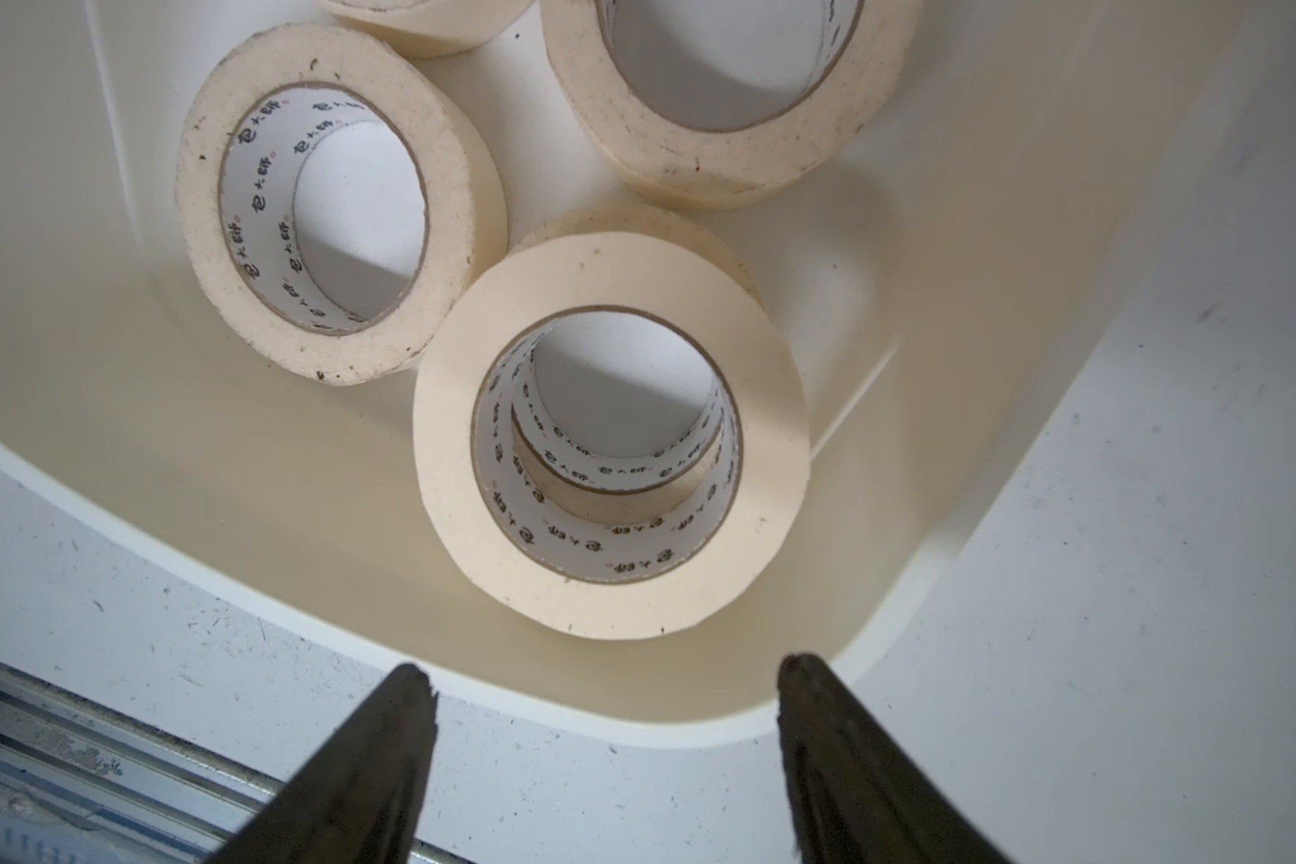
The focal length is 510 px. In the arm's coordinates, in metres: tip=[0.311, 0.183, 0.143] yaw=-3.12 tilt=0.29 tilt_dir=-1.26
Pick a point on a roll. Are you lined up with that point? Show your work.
Roll: at (307, 82)
Going straight down, the gripper lands at: (615, 505)
Error right in the picture ≈ -0.107 m
Error up in the picture ≈ 0.136 m
Picture right, in the arm's axes = (cos(yaw), sin(yaw)) = (cos(-3.12), sin(-3.12)) = (-1.000, -0.022)
Picture up, in the arm's axes = (-sin(yaw), cos(yaw)) = (0.022, -1.000)
Move = error right × picture right + error up × picture up = -0.107 × (-1.000, -0.022) + 0.136 × (0.022, -1.000) = (0.110, -0.134) m
Target = tip + move = (0.311, 0.183) + (0.110, -0.134) = (0.421, 0.049) m
Distance to move = √(0.110² + (-0.134)²) = 0.173 m
Lined up (within 0.02 m)? 0.173 ≥ 0.02, so no
